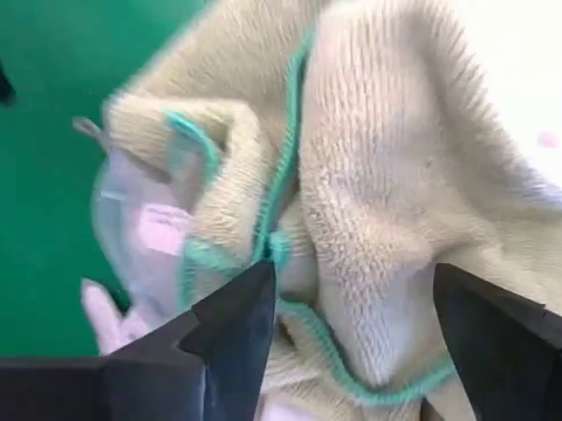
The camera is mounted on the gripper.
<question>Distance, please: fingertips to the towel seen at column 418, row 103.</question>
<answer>5.0 cm.</answer>
